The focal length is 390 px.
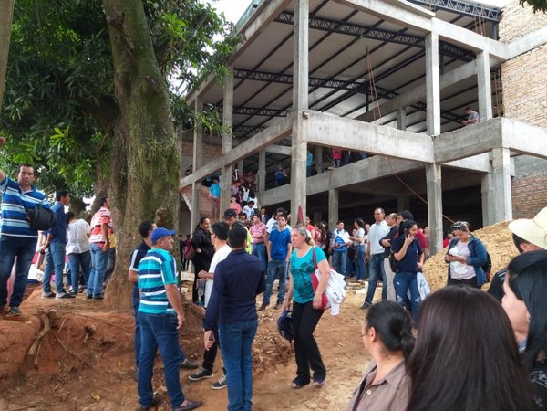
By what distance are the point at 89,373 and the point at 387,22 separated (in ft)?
40.9

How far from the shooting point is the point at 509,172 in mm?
10367

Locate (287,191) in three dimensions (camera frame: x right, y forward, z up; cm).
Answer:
(60, 1669, 60)

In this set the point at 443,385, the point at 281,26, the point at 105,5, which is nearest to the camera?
the point at 443,385

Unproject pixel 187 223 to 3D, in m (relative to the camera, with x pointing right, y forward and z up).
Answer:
(-5.13, 23.25, -1.06)

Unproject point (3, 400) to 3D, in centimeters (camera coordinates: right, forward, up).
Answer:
(-269, 389, -194)

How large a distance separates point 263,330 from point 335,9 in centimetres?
991

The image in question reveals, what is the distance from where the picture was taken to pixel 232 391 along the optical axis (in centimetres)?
326

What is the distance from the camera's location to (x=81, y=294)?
6.97 metres

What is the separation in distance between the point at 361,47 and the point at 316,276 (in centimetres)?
1214

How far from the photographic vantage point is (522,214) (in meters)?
13.4

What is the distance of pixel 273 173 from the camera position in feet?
93.9

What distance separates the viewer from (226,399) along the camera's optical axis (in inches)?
153

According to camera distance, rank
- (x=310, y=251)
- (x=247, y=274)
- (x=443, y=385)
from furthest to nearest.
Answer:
(x=310, y=251) > (x=247, y=274) > (x=443, y=385)

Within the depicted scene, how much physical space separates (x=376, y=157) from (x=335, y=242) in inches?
191

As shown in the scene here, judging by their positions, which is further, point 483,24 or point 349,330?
point 483,24

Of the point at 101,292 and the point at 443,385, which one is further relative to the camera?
the point at 101,292

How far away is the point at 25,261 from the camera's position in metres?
4.58

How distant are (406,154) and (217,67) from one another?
5.73 m

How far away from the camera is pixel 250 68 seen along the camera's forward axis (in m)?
15.2

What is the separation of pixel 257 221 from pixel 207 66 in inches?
147

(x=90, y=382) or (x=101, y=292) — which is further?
(x=101, y=292)

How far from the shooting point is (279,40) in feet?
43.1
